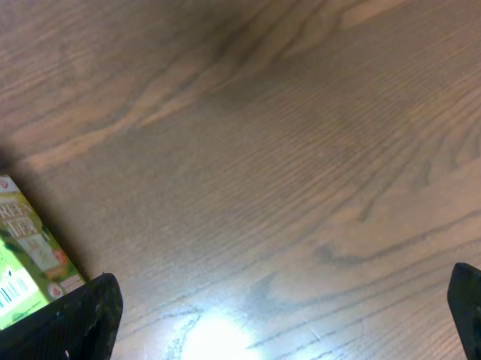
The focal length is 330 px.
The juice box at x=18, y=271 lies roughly 23.8 cm from the fingertips.
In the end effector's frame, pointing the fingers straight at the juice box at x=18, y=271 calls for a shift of 19.0 cm to the left and 8.9 cm down.
